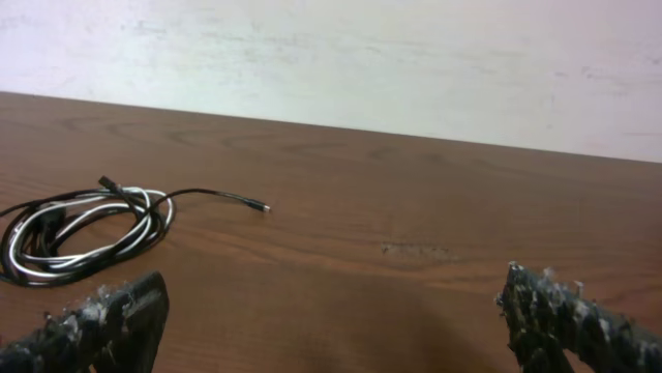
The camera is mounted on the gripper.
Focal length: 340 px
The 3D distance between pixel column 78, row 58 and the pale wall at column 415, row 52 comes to 23 inches.
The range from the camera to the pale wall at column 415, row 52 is 21 inches.
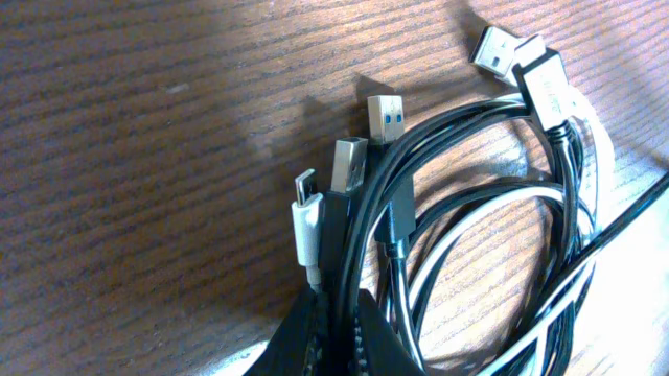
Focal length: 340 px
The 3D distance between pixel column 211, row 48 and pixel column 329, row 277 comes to 2 inches.
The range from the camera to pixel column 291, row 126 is 3 inches.
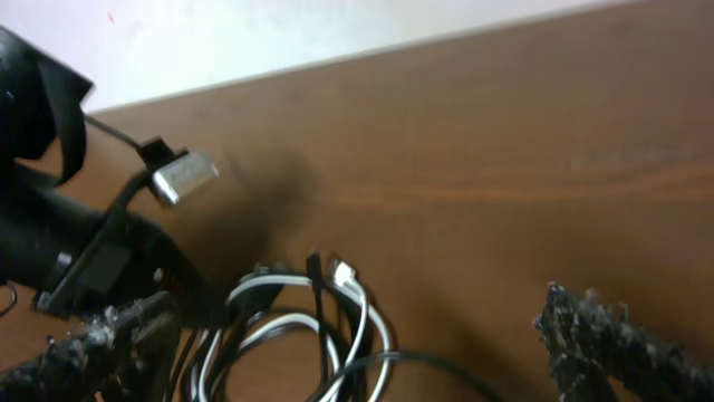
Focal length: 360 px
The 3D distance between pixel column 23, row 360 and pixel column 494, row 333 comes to 16 inches.
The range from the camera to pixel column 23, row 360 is 13 inches.
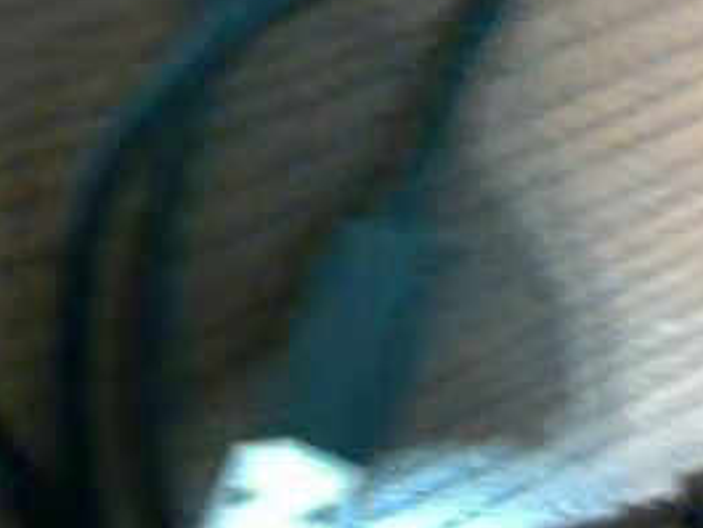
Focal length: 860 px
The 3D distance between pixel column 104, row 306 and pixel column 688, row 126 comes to 3 inches.
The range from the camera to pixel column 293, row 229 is 4 inches.
